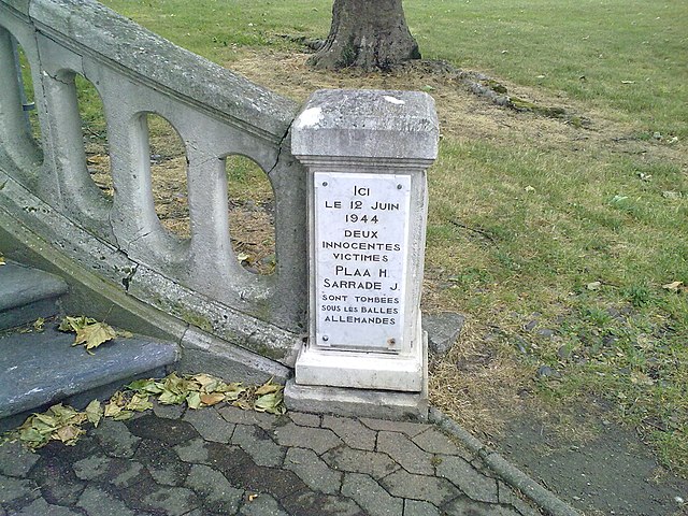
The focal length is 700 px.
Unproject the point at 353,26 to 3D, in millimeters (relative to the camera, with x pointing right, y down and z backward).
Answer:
(134, -3391, -10211)

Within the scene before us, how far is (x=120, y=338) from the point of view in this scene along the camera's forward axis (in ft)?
10.6

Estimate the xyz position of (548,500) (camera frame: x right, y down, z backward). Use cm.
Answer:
(79, 94, -271)

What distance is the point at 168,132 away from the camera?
22.3 ft

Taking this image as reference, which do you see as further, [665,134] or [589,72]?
[589,72]

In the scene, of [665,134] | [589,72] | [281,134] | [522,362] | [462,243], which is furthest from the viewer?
[589,72]

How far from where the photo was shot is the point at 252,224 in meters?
5.04

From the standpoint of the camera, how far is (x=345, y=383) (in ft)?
10.1

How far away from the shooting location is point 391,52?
10.2m

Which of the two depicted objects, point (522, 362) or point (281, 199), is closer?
point (281, 199)

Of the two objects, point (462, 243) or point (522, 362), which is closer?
point (522, 362)

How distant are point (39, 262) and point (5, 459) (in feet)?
3.29

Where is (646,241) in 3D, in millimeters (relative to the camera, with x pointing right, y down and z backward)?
(2176, -120, -5016)

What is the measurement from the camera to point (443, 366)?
11.6ft

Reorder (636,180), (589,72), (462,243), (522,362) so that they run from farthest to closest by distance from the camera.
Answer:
(589,72) → (636,180) → (462,243) → (522,362)

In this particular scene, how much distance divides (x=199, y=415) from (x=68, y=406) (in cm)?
55

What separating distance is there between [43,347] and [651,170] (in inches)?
218

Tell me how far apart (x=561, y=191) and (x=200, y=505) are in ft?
14.0

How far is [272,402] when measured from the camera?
3137 millimetres

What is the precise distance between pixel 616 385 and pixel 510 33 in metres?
11.6

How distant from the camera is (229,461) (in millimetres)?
2816

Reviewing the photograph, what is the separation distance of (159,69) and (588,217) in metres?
3.73

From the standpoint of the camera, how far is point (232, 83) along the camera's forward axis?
281 centimetres
